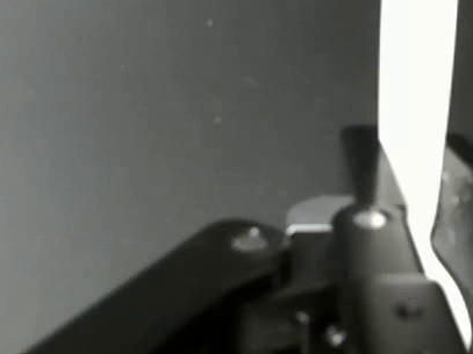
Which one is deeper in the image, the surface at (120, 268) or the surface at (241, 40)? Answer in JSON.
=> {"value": "surface at (120, 268)"}
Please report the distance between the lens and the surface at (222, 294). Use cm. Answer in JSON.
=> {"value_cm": 11.0}
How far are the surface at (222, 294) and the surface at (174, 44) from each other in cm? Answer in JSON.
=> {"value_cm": 11.2}
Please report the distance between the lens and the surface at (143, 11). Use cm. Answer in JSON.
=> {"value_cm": 20.5}
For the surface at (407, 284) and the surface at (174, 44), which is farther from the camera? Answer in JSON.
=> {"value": "surface at (174, 44)"}
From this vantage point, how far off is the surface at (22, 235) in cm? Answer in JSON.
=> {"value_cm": 25.1}
